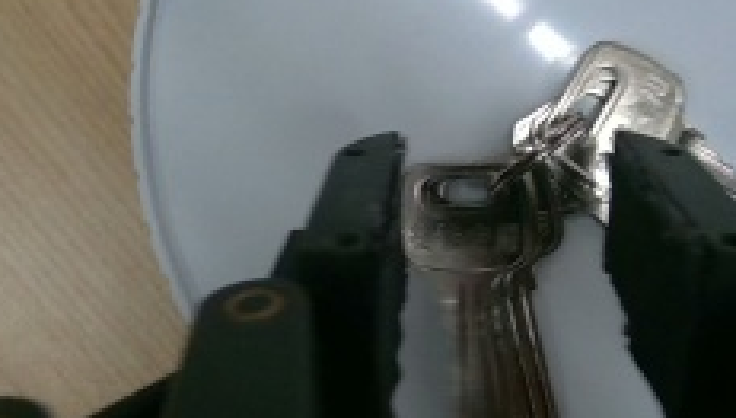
**What's the distance to the surface at (167, 253) from the camera position, in m? Answer in JSON.**
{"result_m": 0.137}

**From the viewpoint of this shot, is the surface at (336, 65) under 0.2 m away? Answer in JSON.**
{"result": true}

**Checking: how far is the surface at (673, 23) from my camera right now, in m? Answer in JSON.**
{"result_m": 0.119}

**What distance is the surface at (364, 49) from the camera at, in m? Answer in JSON.**
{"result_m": 0.125}

**Estimate how far from the lens the surface at (173, 285) is. Give it in m. Answer in JSON.**
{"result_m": 0.146}

**Camera distance of the surface at (508, 298), in m? Answer in JSON.**
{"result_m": 0.106}

**Between the surface at (673, 23) and the surface at (167, 253), what's the distance, in m? Answer in JSON.**
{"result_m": 0.104}

**How far does the camera sit from the surface at (422, 323), in m? Answer in JSON.**
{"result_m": 0.111}

